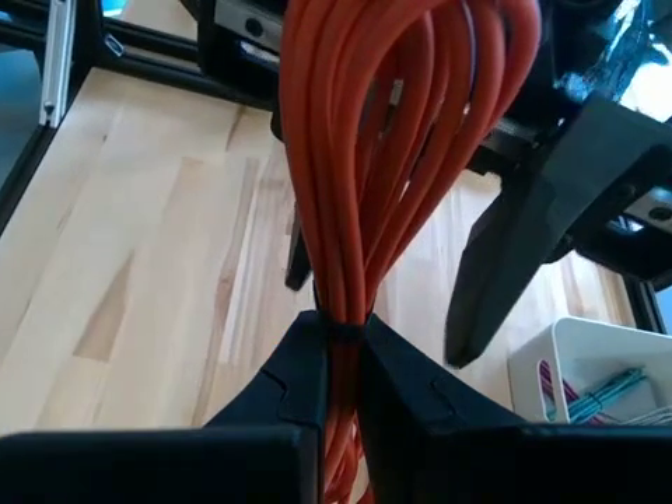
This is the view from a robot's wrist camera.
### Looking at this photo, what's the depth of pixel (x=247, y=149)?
I'd estimate 55.1 centimetres.

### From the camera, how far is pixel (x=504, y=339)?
Close to 52.6 centimetres.

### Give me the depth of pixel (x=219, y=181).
It's about 51.5 centimetres away.

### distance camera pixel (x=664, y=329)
57.1 centimetres from the camera.

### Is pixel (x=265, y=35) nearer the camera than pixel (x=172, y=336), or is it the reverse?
The nearer one is pixel (x=265, y=35).

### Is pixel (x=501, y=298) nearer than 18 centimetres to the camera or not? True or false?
true

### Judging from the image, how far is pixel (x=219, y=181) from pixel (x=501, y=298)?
About 45.5 centimetres, straight-line.

